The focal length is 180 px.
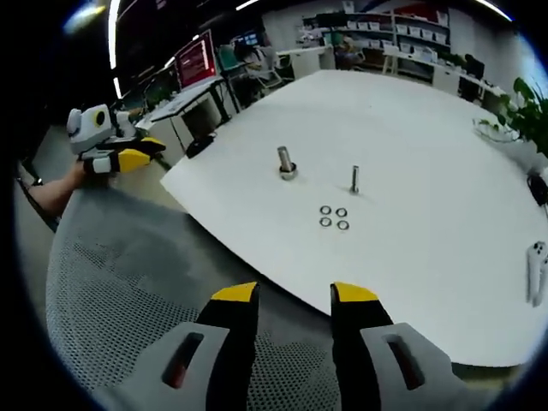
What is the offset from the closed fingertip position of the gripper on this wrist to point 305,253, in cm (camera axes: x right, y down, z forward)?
(1.5, 1.5, 13.3)

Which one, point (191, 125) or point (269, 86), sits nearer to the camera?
point (191, 125)

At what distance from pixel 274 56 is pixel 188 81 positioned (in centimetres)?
209.2

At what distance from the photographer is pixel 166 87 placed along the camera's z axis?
2.414 m

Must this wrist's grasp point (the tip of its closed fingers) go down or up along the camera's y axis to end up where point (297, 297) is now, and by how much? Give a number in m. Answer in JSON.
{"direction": "down", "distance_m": 0.071}

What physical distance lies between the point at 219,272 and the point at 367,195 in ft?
0.942

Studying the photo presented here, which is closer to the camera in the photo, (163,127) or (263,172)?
(263,172)

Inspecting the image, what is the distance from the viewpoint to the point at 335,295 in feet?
0.271

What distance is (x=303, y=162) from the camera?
15.14 inches

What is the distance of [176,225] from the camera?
36.6 centimetres

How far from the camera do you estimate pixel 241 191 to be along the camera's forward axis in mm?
373

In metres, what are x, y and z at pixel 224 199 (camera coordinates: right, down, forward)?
(-0.133, -0.011, 0.370)

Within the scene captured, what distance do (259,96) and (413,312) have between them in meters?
2.914

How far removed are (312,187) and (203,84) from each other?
2.330 feet

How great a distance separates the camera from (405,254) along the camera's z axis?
0.715ft

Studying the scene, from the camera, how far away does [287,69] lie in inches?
121.48

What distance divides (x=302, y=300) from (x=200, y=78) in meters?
0.893

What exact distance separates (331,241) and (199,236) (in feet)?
0.838

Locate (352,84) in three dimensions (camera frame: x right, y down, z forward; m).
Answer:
(0.307, -0.575, 0.683)

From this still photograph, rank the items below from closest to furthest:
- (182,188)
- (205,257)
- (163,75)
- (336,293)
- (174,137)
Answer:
1. (336,293)
2. (205,257)
3. (182,188)
4. (174,137)
5. (163,75)

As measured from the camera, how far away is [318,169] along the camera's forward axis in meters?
0.360

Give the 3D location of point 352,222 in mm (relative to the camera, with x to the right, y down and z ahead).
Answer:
(102, 27, 273)

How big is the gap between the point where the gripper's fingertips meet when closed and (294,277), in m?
0.122

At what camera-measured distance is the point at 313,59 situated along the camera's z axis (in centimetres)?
268.0

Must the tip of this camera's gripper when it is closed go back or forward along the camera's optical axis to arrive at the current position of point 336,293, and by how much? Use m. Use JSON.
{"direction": "back", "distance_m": 0.043}

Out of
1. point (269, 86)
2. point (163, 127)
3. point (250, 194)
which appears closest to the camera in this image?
point (250, 194)
